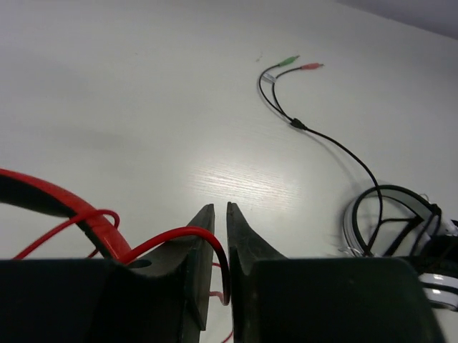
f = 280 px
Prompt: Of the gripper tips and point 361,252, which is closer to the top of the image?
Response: the gripper tips

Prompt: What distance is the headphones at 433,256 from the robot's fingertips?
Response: 0.355 meters

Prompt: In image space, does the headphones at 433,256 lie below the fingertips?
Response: yes

